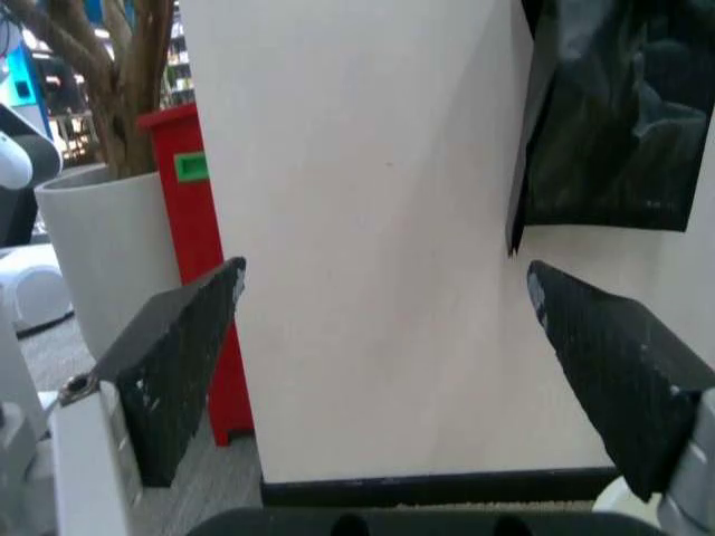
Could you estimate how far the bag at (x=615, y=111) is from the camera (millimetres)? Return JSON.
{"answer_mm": 361}

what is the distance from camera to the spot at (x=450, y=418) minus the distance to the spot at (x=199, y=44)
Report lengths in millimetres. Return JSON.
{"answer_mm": 125}

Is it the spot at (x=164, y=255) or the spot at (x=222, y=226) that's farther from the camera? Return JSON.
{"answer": "spot at (x=164, y=255)"}

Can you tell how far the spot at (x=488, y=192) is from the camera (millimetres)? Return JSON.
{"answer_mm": 534}

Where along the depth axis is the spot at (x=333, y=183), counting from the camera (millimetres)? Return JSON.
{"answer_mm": 550}

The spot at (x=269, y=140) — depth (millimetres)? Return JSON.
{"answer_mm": 541}

